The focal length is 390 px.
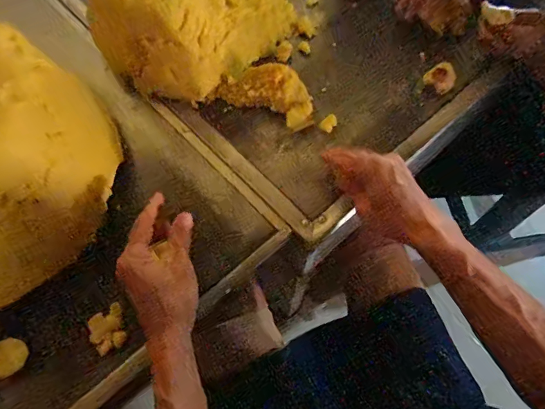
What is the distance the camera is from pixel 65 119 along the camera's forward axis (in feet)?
1.410

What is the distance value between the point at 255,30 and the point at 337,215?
29.3 cm

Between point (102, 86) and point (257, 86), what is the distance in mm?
239

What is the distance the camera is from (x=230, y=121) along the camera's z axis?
0.548 metres

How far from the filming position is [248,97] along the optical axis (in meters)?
0.548

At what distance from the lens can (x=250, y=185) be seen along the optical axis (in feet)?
1.650

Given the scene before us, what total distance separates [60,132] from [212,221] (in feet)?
0.620

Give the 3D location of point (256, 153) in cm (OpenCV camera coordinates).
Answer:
(-2.1, -6.8, 52.7)

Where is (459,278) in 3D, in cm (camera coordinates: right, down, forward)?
(19.3, 7.6, 39.6)

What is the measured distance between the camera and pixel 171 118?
553mm

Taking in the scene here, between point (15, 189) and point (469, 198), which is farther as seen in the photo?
point (469, 198)

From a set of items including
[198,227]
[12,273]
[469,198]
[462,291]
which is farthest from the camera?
[469,198]

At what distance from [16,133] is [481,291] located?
0.482m

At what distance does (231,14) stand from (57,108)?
10.05 inches

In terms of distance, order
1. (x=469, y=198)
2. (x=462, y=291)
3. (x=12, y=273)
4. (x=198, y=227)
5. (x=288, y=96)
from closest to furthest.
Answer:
(x=12, y=273) < (x=462, y=291) < (x=198, y=227) < (x=288, y=96) < (x=469, y=198)

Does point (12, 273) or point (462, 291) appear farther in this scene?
point (462, 291)

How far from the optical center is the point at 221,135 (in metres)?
0.536

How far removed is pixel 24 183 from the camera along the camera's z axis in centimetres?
38.5

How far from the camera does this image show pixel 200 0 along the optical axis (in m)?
0.488

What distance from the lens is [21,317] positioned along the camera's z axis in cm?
35.5

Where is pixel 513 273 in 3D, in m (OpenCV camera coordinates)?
(0.848, 0.241, 1.344)

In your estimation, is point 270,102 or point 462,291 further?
point 270,102

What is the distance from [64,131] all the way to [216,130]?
18.6cm
